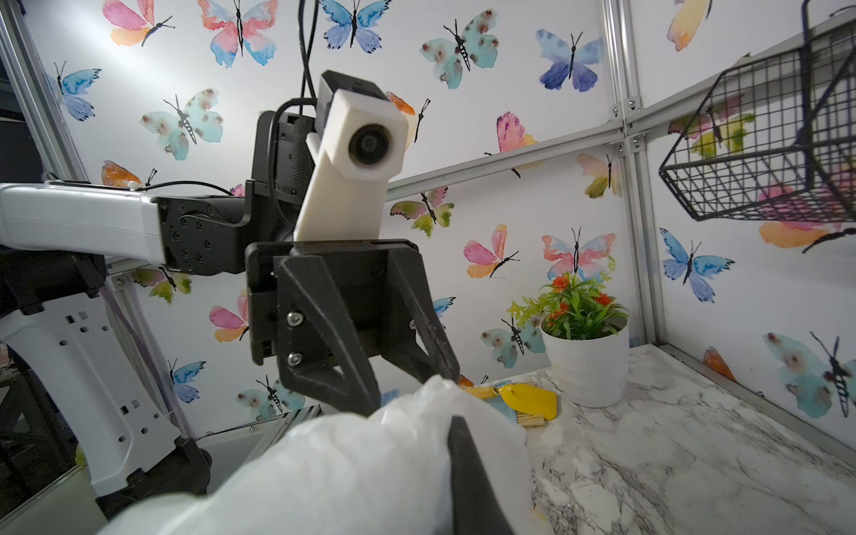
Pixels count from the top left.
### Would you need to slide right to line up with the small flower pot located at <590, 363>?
yes

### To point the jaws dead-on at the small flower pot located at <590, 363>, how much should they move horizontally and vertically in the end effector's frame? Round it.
9 in right, then 9 in down

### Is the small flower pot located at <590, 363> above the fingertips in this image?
yes

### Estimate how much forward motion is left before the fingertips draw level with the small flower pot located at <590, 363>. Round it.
10 in

